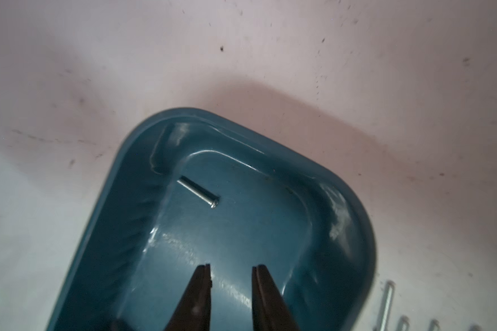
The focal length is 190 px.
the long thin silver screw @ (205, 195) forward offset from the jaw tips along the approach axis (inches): 3.3
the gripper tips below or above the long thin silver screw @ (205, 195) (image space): below
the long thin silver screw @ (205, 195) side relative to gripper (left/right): left
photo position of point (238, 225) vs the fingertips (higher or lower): higher
